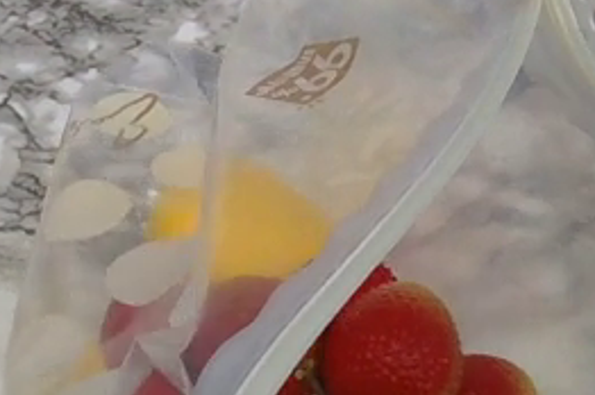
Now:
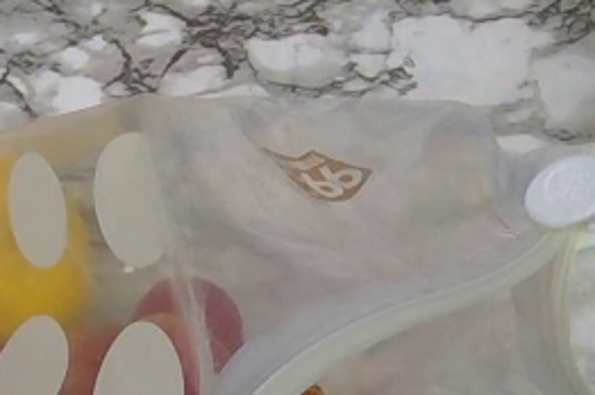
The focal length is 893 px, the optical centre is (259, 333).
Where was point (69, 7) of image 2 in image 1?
[67, 43]
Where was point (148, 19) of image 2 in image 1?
[139, 57]
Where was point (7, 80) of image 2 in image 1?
[9, 104]
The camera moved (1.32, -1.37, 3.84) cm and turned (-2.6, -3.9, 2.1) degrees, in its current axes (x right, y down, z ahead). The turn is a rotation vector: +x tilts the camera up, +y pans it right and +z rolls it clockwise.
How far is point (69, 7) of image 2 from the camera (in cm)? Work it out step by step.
Match in image 1: (67, 43)
Lens distortion: small
Corrected for the turn = (67, 43) rotated by (2.6, 3.9, -2.1) degrees = (116, 8)
Parallax in x = 116 - 69 = 47 px
Pixels from centre = 116 - 259 = -143 px
Depth = (focal length * move right - pixels from centre * move ahead) / parallax = (893 * 1.32 - (-143) * 3.84) / 47 = (1178.76 - (-549.12)) / 47 = 1727.88 / 47 = 36.8 cm
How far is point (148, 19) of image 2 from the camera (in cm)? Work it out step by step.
Match in image 1: (139, 57)
Lens distortion: small
Corrected for the turn = (139, 57) rotated by (2.6, 3.9, -2.1) degrees = (188, 18)
Parallax in x = 188 - 148 = 40 px
Pixels from centre = 188 - 259 = -71 px
Depth = (focal length * move right - pixels from centre * move ahead) / parallax = (893 * 1.32 - (-71) * 3.84) / 40 = (1178.76 - (-272.64)) / 40 = 1451.4 / 40 = 36.3 cm
